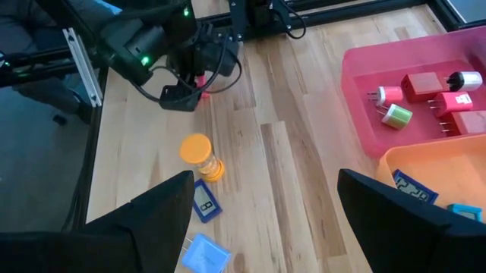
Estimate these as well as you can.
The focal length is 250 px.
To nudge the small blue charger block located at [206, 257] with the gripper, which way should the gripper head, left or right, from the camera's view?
left

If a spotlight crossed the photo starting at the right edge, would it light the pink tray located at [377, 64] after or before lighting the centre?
before

